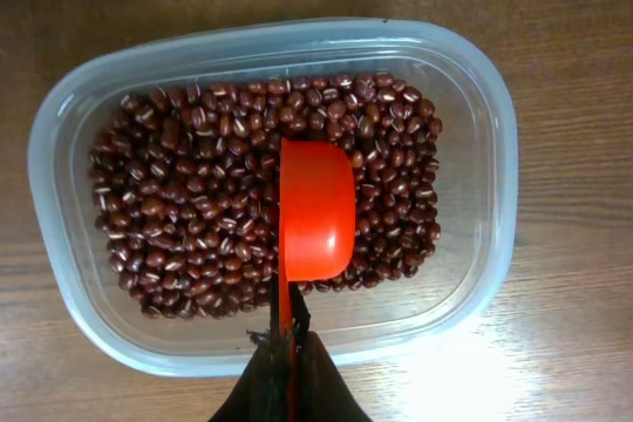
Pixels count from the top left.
Question: In this image, how far are the gripper's fingertips from the container seen at x=371, y=322 in meters? Roughly is fine.
Answer: 0.14

Question: How far must the end effector move forward until its tips are level with the scoop seen at x=318, y=192 in meters? Roughly is fine.
Answer: 0.05

Question: Teleop check: in the wrist view, should I jog up or down to line up with the scoop seen at x=318, y=192, and how far in meters? Roughly is fine. Positive means down.
Answer: -0.02

